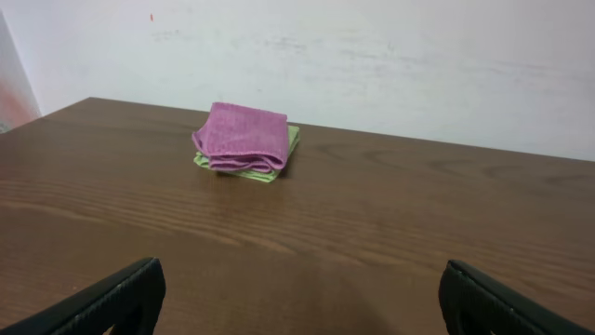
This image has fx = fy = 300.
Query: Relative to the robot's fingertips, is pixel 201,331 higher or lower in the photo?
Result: Lower.
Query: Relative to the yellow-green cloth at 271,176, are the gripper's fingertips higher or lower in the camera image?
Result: Lower.
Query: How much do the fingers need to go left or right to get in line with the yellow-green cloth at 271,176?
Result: Left 4.1 centimetres.
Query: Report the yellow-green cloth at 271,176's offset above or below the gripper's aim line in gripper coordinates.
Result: Down 13.1 centimetres.
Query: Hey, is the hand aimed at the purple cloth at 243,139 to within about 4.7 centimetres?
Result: No.
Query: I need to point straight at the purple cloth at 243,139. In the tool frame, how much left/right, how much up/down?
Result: Left 8.0 centimetres, down 7.8 centimetres.
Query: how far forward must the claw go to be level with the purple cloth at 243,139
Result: 32.7 centimetres.
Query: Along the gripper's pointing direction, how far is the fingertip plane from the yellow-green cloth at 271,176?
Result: 31.7 centimetres.
